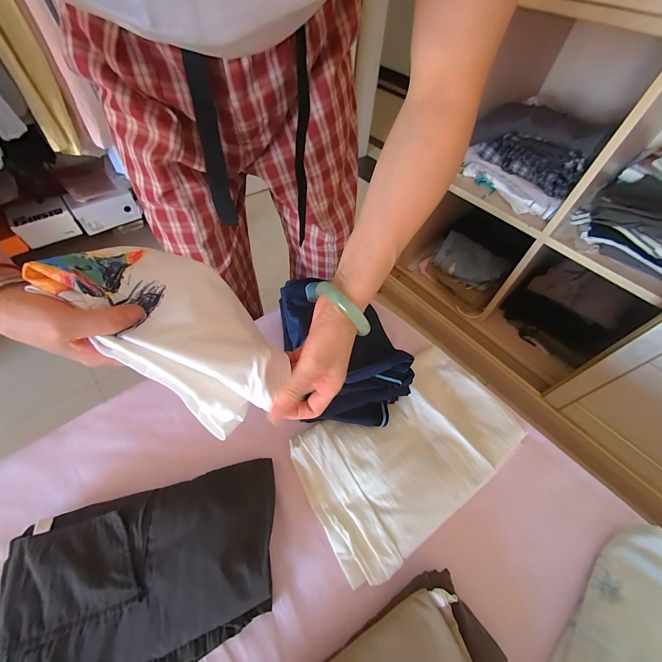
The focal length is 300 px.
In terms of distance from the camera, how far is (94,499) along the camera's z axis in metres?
0.36

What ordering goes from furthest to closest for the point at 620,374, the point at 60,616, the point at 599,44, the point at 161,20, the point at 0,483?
the point at 599,44 > the point at 620,374 > the point at 0,483 > the point at 60,616 > the point at 161,20

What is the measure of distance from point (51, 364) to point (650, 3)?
5.072 ft

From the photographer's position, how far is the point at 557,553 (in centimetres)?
37.3

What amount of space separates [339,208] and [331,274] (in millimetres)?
171

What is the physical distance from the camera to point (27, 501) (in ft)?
1.18

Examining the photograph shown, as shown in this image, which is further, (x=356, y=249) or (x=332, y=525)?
(x=332, y=525)

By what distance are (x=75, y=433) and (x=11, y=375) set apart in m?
0.79

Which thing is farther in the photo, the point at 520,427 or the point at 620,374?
the point at 620,374

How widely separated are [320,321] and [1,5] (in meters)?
1.01

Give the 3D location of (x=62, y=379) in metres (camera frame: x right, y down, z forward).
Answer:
(-0.806, 0.146, 0.885)

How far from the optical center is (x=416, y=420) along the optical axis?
434 mm

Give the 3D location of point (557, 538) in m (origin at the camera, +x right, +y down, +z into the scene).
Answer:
(0.295, 0.270, 0.384)

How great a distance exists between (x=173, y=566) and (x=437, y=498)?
301 millimetres

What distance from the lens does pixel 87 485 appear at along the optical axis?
1.228ft

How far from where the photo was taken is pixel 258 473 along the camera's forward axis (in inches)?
14.46

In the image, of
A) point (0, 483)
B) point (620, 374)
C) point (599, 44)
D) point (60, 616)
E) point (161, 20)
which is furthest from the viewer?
point (599, 44)

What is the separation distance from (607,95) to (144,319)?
4.055 ft

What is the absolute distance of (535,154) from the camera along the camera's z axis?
0.73m

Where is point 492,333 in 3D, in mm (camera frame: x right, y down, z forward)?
(563, 10, 1029)

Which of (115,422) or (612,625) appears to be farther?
(115,422)

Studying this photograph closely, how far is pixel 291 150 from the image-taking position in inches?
18.34

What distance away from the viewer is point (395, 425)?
428 millimetres
